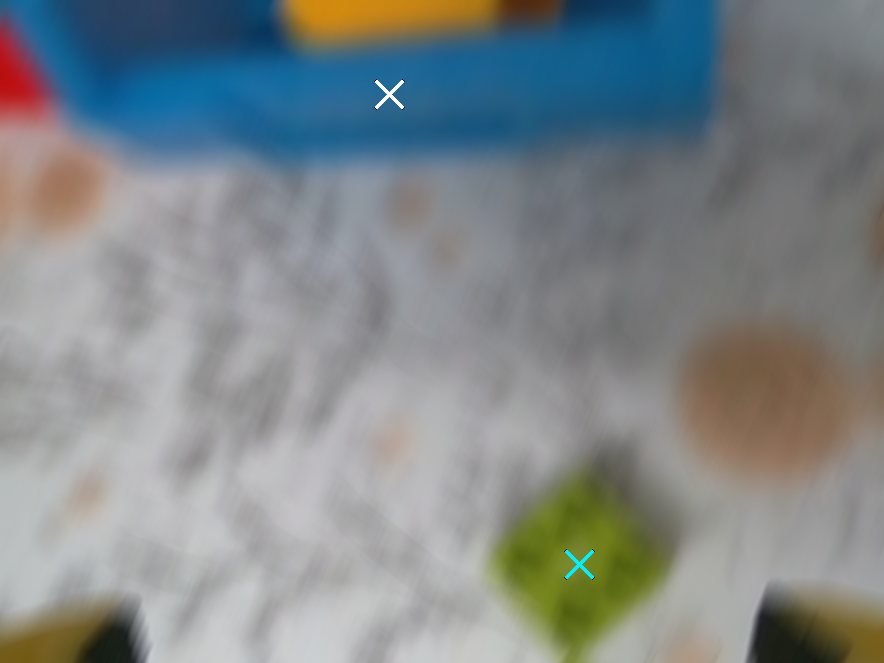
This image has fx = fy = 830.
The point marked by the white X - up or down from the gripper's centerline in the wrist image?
Should be up.

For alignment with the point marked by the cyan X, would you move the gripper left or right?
Right for the point marked by the cyan X.

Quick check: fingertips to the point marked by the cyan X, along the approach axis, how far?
Around 7.7 cm forward.

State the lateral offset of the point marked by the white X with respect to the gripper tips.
It comes to 1.1 cm to the left.

